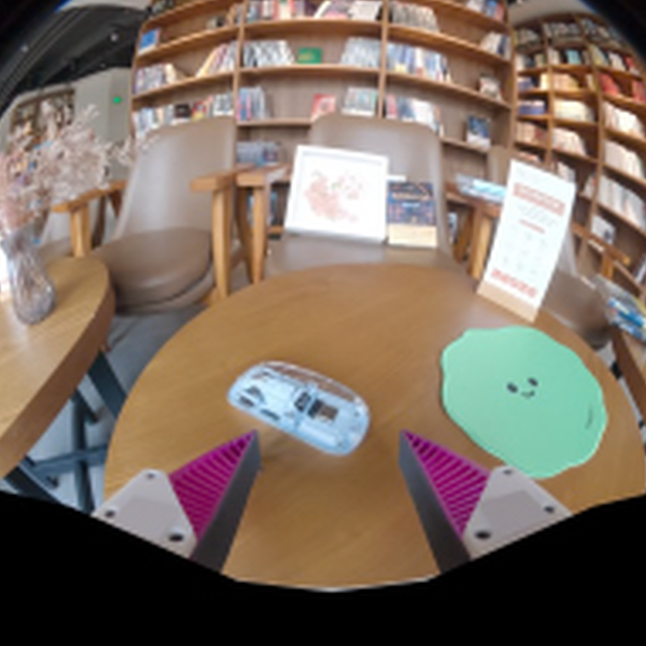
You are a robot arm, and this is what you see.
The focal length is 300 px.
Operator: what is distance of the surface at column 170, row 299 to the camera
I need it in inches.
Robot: Depth: 26.1 in.
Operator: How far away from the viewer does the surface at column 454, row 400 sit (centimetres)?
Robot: 24.7 cm from the camera.
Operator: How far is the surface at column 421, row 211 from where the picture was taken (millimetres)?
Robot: 832 mm, roughly.
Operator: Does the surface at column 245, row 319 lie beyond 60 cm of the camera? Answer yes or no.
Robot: no
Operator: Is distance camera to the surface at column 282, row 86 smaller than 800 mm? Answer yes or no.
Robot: no
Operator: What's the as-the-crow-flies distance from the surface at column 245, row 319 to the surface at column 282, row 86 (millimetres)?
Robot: 1999 mm
